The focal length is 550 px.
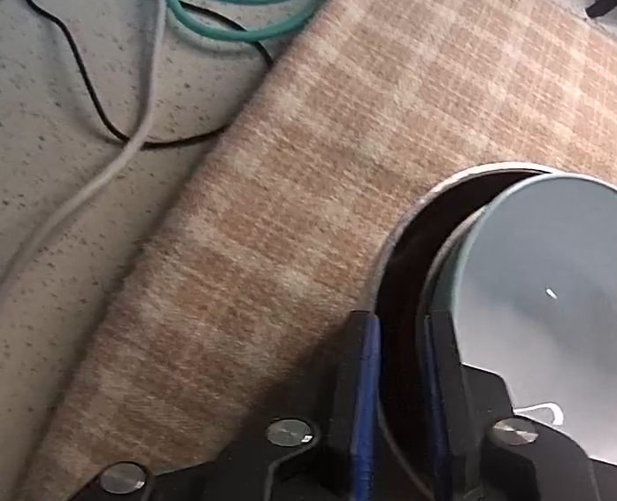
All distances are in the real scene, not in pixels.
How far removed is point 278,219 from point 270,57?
0.379ft

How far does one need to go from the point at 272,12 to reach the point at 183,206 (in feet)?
0.51

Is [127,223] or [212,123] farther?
[212,123]

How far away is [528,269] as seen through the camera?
0.534 feet

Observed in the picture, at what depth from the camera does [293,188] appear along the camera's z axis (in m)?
0.25

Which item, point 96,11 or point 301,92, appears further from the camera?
point 96,11

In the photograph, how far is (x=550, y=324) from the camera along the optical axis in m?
0.16

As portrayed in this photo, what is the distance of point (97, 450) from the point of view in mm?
202

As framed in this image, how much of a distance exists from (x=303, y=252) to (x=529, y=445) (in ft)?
0.58

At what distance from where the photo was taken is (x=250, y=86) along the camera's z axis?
0.978 ft

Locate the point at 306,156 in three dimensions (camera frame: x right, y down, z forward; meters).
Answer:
(-0.001, -0.045, 0.258)

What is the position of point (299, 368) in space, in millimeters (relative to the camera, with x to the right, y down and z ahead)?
(-5, 50, 228)

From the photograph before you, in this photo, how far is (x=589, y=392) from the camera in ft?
0.52

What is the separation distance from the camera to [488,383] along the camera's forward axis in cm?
9.5

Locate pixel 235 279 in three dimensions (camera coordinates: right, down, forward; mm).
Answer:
(-31, 13, 234)

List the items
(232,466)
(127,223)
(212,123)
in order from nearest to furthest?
(232,466) < (127,223) < (212,123)

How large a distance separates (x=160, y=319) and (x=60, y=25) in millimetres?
189

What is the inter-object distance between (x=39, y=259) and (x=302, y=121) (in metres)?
0.15

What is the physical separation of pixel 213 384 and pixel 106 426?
0.162ft

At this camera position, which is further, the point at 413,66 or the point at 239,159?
the point at 413,66

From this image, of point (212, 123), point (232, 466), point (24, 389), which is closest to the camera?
point (232, 466)

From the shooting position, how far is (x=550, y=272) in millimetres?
166

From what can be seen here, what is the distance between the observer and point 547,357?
0.526 ft
